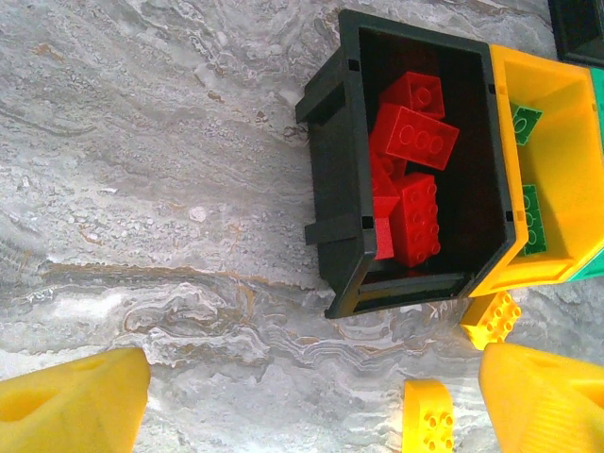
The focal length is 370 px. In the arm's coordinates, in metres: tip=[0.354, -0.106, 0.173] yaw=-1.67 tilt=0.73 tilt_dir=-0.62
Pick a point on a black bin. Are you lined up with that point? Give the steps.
Black bin: at (330, 142)
Spot straight below the gripper: (209, 321)
Offset right in the image ≈ 0.065 m
Offset up in the image ≈ 0.114 m
Image right, in the arm's axes = (cos(yaw), sin(yaw)) = (cos(-1.67), sin(-1.67)) = (-0.099, -0.995)
Image up, in the arm's axes = (-sin(yaw), cos(yaw)) = (0.995, -0.099)
Move = offset right × image right + offset up × image up = 0.065 × (-0.099, -0.995) + 0.114 × (0.995, -0.099) = (0.107, -0.076) m
New position = tip + move = (0.354, -0.106) + (0.107, -0.076) = (0.461, -0.182) m
Length of the move = √(0.107² + (-0.076)²) = 0.131 m
Lined up (within 0.02 m)? 0.131 ≥ 0.02, so no
